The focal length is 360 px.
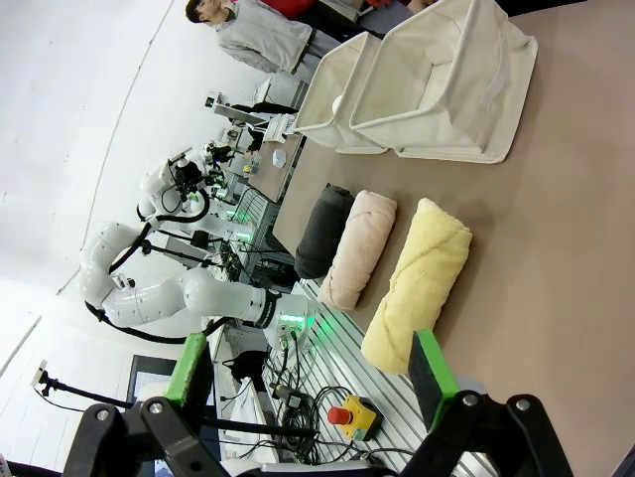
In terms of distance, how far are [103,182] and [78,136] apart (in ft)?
2.345

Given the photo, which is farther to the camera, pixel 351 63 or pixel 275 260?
pixel 275 260

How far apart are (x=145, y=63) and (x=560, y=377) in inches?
191.40

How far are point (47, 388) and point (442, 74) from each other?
0.983m

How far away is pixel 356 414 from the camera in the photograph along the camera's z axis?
695mm

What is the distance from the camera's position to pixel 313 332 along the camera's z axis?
1070mm

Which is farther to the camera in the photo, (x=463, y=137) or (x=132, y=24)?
(x=132, y=24)

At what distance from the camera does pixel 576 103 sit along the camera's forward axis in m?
0.334

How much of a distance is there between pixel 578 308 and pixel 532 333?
0.198ft

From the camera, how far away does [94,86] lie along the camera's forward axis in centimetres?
364.6

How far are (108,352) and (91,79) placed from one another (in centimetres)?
337.6

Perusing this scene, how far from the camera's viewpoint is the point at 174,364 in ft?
4.410

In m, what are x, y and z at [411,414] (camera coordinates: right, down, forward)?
(0.177, 0.323, 0.631)

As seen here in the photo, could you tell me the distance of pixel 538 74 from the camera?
1.301ft

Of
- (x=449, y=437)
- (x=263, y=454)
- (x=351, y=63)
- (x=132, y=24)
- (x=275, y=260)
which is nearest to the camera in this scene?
(x=449, y=437)

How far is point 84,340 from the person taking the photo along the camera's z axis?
11.501 ft

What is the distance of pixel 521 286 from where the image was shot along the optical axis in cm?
36.2

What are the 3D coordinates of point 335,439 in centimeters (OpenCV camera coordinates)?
(3.9, 46.7, 79.4)

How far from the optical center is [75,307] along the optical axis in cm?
398.8

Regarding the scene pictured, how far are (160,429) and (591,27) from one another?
0.575 m

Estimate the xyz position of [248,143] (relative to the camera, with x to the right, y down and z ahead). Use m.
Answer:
(-0.703, -1.024, 3.428)

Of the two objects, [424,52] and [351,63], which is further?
[351,63]

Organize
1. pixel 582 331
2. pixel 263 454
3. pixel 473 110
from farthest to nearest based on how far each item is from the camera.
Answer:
pixel 263 454 > pixel 473 110 > pixel 582 331
